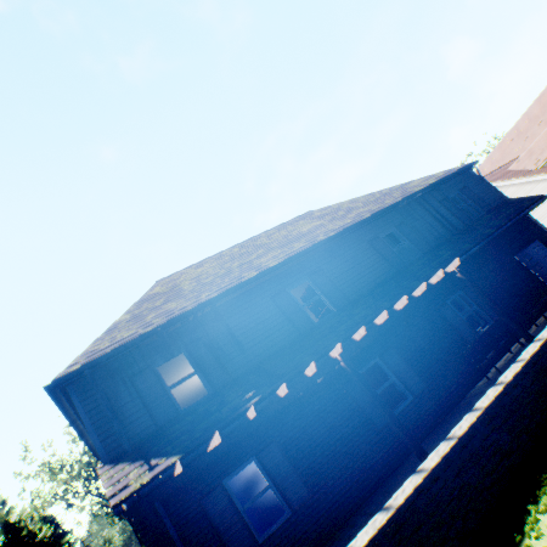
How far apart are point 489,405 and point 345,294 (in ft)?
24.0

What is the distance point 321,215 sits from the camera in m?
20.2

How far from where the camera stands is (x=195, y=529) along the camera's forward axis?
29.4 feet

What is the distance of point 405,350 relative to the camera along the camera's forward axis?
13078mm

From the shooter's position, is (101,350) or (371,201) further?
(371,201)

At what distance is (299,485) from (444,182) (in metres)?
15.1

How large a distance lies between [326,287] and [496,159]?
3481 cm

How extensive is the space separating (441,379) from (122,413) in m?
9.73

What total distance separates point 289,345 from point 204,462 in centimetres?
547

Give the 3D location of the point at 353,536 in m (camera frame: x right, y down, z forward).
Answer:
(1.70, 5.67, 8.51)

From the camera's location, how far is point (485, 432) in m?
6.46

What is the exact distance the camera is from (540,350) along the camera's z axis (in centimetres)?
771

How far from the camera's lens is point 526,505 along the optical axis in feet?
17.9

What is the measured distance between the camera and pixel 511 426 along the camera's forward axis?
6.64m

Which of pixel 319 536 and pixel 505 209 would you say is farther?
pixel 505 209

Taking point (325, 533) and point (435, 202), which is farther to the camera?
point (435, 202)

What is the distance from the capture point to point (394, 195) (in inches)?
734

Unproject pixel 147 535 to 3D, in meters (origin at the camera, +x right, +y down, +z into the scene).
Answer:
(-2.83, 5.88, 8.68)

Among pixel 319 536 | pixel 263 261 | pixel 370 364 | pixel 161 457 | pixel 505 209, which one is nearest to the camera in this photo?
pixel 161 457

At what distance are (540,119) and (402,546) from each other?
131 feet

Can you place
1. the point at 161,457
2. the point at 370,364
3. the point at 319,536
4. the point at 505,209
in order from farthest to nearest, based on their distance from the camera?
the point at 505,209 → the point at 370,364 → the point at 319,536 → the point at 161,457

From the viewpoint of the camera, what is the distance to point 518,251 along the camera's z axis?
17361 millimetres

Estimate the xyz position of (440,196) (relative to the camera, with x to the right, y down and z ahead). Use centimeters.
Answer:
(771, -357, 1833)
